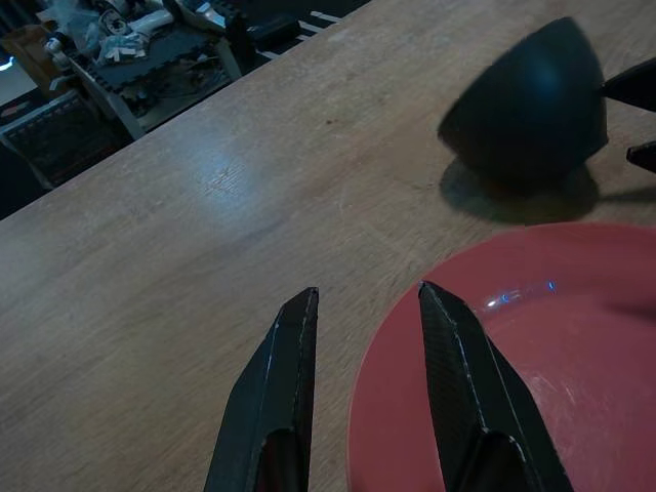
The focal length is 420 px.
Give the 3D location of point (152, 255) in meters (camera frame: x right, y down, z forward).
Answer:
(-0.132, 0.009, 0.307)

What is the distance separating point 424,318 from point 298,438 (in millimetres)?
48

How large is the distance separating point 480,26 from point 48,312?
17.45 inches

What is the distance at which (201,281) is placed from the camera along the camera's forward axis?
277 millimetres

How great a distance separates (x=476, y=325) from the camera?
3.29 inches

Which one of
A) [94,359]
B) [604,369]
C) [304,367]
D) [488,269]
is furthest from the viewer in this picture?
[94,359]

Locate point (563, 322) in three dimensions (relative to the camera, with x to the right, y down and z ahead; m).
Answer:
(0.102, 0.035, 0.184)

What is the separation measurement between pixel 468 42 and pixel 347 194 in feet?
0.697

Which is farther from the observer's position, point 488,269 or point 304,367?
point 488,269

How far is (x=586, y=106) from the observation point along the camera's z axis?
0.710 ft

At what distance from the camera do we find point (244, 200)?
32.2 centimetres

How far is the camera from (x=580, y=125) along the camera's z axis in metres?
0.220

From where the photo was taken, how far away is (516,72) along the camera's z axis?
0.214 meters

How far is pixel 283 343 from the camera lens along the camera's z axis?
80 mm

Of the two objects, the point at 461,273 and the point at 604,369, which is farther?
the point at 461,273

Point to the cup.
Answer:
[528, 108]

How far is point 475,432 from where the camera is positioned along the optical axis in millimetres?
67

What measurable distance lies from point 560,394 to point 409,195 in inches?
5.96
